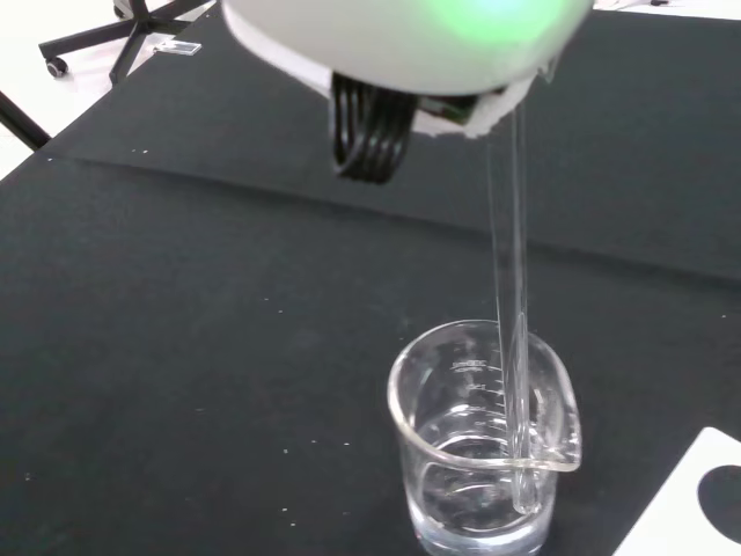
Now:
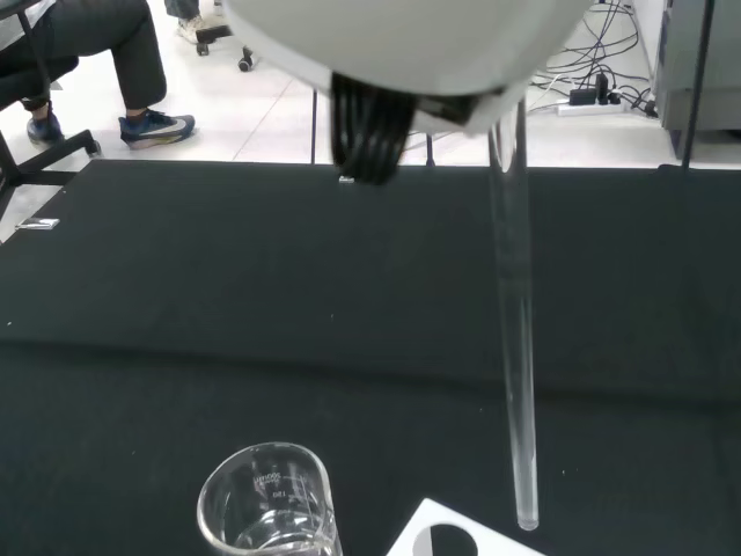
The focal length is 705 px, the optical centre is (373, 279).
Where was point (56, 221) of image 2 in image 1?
[198, 46]
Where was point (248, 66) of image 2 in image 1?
out of view
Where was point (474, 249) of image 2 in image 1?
[707, 117]
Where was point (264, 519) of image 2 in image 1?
[454, 412]
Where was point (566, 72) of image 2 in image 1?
out of view
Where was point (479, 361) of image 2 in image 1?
[720, 256]
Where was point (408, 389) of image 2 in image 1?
[622, 279]
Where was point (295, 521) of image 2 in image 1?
[489, 422]
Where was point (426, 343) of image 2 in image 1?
[645, 225]
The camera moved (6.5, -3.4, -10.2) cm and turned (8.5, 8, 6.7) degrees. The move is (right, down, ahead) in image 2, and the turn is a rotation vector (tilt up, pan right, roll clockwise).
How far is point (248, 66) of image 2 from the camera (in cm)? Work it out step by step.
In image 1: out of view, so can't triangulate
Depth by eye ≈ 316.3 cm
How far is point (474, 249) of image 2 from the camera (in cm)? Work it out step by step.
In image 1: (707, 117)
Lens distortion: small
Corrected for the turn = (707, 117) rotated by (-8.5, -8, -6.7) degrees = (573, 200)
Shift in x = 573 − 474 = 99 px
Pixels from centre = 573 − 373 = 200 px
Depth = (focal length × move right − pixels from centre × move ahead) ÷ shift = (705 × 6.5 − 200 × (-10.2)) ÷ 99 = (4582.5 − (-2040)) ÷ 99 = 6622.5 ÷ 99 = 66.9 cm
